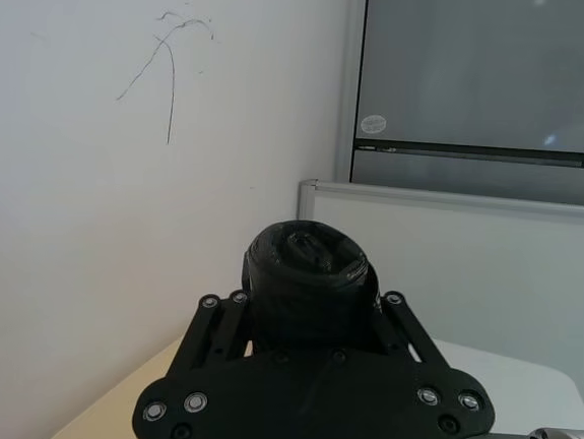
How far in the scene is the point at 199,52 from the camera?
485 millimetres

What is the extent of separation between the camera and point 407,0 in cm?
95.1

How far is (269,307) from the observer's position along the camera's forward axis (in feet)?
0.427

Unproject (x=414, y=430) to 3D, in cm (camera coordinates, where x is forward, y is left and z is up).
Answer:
(9.1, -2.9, -4.9)

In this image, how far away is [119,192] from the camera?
40.2 centimetres

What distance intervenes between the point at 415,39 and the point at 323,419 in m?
1.028

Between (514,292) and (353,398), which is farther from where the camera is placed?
(514,292)

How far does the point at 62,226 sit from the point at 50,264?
3.5cm

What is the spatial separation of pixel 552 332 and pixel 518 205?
0.807 feet

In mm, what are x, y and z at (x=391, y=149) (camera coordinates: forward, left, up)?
(1021, -252, 176)

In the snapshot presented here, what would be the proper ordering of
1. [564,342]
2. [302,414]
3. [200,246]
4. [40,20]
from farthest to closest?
[564,342], [200,246], [40,20], [302,414]

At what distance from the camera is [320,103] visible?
884 millimetres

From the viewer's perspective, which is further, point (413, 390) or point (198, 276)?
point (198, 276)

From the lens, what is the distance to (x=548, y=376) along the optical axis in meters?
0.561

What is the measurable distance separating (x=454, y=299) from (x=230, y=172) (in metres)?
0.500

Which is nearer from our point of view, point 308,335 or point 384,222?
point 308,335

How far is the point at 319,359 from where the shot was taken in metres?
0.111

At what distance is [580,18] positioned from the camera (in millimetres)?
851

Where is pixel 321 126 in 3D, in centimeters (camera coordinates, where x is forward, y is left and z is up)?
(91.3, -6.6, 21.0)

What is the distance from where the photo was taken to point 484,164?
37.44 inches

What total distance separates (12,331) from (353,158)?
0.871 metres

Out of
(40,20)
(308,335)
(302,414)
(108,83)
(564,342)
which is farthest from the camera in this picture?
(564,342)

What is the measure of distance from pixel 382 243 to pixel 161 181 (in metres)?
0.487
